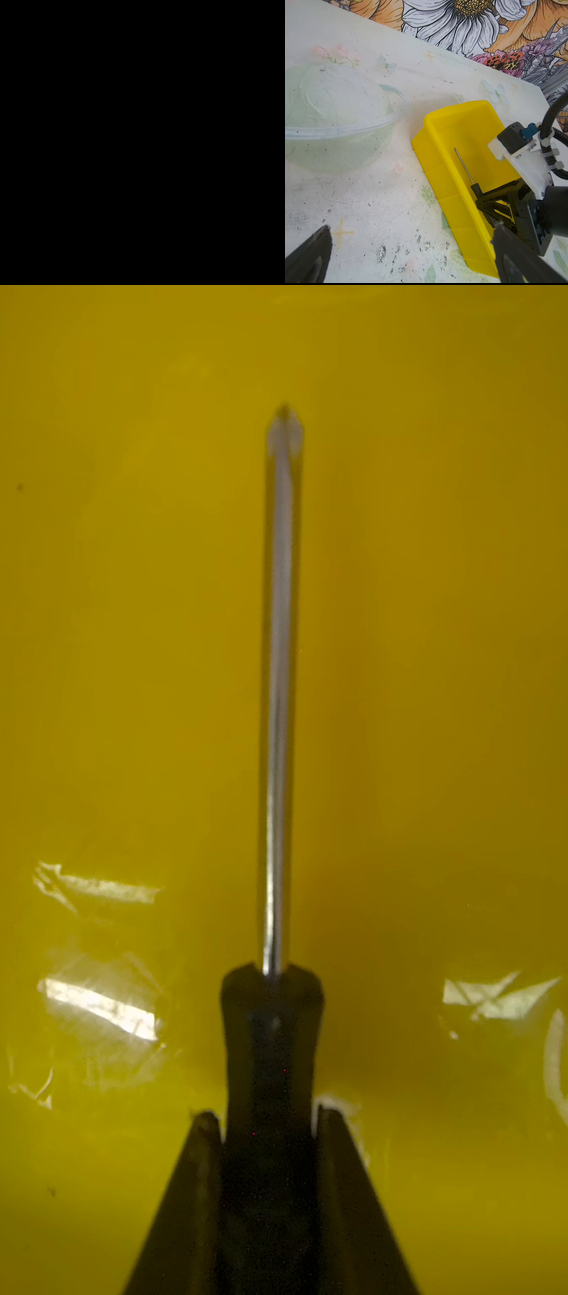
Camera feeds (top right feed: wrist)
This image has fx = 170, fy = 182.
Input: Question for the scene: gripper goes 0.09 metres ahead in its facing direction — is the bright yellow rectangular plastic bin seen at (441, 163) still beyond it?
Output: yes
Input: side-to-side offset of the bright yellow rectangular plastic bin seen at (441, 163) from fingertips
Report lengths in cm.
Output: 4.3 centimetres right
